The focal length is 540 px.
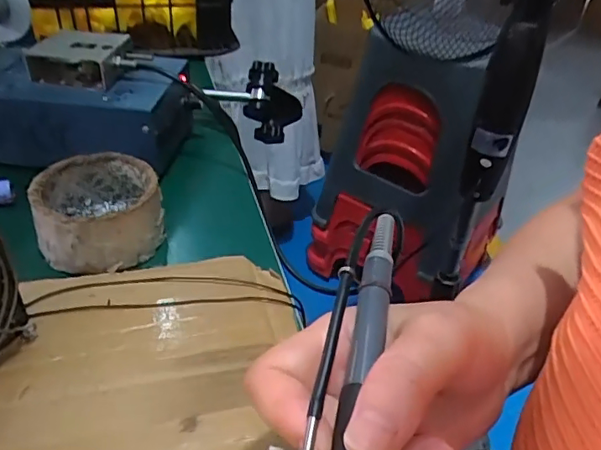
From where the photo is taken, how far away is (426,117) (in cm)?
118.3

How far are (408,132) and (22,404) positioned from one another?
1.043 m

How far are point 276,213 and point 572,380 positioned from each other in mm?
1370

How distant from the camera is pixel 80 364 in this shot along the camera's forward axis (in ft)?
1.012

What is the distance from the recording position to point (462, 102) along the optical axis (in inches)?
38.41

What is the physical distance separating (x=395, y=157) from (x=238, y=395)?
103.2 cm

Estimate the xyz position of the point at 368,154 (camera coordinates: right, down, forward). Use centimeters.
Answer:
(15.4, -15.9, 122.9)

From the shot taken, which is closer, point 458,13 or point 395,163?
point 458,13

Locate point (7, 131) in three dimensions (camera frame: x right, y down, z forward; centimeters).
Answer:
(-24.9, -8.0, 46.0)

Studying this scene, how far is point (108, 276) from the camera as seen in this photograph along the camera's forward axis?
1.189 feet

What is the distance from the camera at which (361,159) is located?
1.232 m

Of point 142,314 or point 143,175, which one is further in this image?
point 143,175

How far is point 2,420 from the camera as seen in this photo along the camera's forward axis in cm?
27.8

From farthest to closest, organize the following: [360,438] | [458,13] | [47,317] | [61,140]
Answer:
[458,13], [61,140], [47,317], [360,438]

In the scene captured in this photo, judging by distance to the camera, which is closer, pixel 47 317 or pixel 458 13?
pixel 47 317

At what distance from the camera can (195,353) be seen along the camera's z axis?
1.044 ft

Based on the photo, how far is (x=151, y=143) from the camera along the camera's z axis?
1.503 feet

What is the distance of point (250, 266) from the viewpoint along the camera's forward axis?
1.248 ft

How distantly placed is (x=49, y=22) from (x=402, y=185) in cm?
89.4

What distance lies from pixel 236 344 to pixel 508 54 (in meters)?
0.483

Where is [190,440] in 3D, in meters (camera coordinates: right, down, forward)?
(-0.056, 0.109, 0.273)

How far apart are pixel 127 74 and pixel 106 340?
0.860 ft

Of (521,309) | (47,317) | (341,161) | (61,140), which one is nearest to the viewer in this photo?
(521,309)
